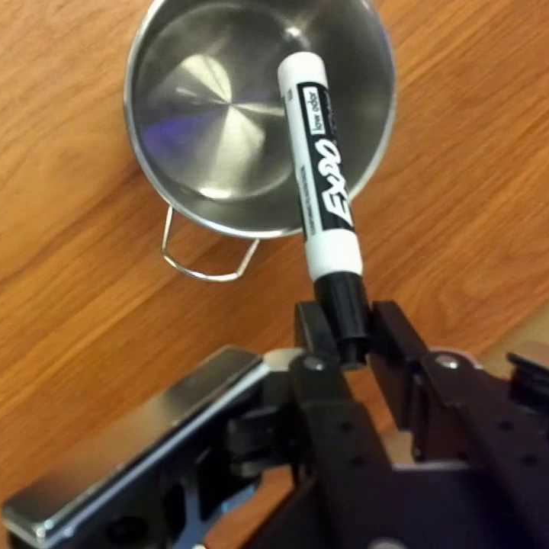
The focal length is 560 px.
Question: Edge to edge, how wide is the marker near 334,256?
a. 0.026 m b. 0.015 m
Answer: b

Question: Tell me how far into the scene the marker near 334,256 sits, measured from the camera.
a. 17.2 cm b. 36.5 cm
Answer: a

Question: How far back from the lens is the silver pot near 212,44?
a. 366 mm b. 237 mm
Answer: b

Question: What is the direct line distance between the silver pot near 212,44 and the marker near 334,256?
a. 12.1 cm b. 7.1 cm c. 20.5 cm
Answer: a

